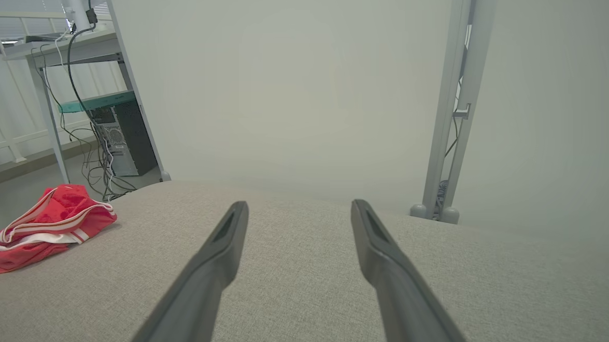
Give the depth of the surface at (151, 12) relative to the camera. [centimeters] 77 centimeters.
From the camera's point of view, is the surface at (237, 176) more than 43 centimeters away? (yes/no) Yes.
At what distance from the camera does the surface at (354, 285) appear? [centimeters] 28 centimeters.
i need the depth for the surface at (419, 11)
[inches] 21 inches.
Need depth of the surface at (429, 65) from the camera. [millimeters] 566 millimeters.
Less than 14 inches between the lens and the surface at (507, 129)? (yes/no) No.
